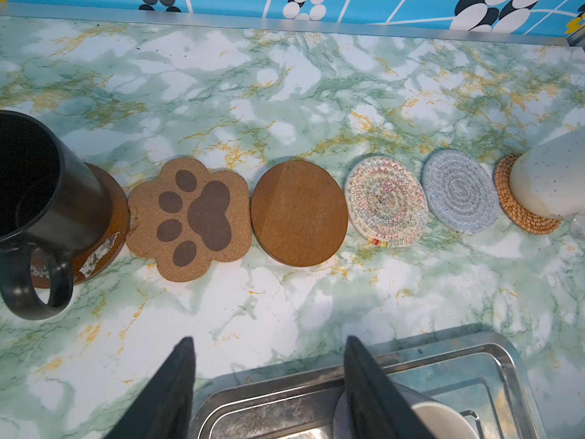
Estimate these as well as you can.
What's the distance from my viewpoint to point (130, 192)? No need to be exact. Say it as you would aloud. -> eleven inches
Where in the image can you see a brown disc? -> (111, 234)
What depth does the camera see point (93, 61) at? No need to be exact. Say it as you would aloud. -> eleven inches
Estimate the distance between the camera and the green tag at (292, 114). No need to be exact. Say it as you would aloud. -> not in view
Does this frame include the paw coaster? Yes or no? -> yes
